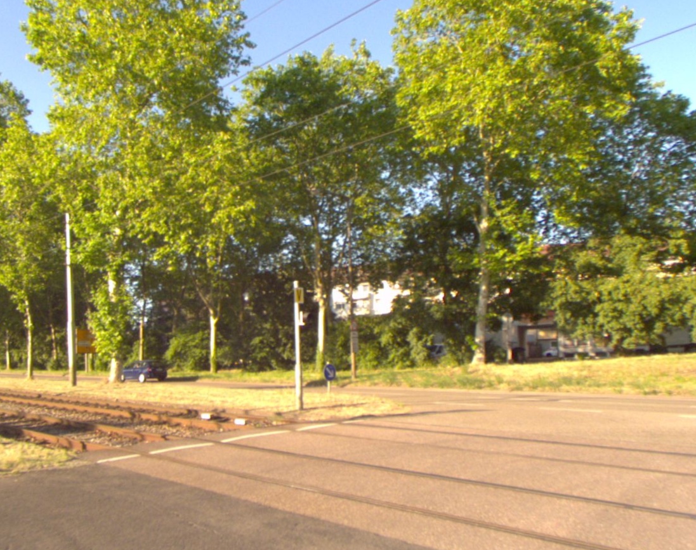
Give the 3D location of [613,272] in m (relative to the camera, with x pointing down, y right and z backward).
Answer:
(0.17, 12.98, -33.01)

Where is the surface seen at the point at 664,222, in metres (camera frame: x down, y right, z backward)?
(-2.28, 15.01, -32.77)

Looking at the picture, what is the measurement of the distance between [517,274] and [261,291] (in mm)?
28002

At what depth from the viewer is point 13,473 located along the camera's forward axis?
6.86m

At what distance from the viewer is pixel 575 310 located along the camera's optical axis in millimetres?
31182

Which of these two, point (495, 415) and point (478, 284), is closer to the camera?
point (495, 415)

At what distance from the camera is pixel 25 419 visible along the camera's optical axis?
14072mm

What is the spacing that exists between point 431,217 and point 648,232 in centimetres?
1394

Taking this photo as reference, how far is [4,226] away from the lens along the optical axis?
28.3 meters

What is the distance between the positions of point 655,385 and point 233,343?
31.8 metres

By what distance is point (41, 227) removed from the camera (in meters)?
29.4

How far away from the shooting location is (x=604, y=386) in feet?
76.1

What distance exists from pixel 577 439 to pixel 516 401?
31.6 ft

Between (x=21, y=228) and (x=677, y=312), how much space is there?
33.6 m

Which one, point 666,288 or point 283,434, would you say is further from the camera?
point 666,288

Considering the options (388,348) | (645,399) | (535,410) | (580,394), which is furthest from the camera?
(388,348)

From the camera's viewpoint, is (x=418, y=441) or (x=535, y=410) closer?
(x=418, y=441)

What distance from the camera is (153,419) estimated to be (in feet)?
45.1

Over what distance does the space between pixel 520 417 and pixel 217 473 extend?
9308 mm

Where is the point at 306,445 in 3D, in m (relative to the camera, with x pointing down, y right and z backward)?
(2.91, -0.75, -9.62)

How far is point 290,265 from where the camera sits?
48394mm

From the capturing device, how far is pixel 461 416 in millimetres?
14546

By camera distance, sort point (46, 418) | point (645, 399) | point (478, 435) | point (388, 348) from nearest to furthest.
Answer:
point (478, 435), point (46, 418), point (645, 399), point (388, 348)
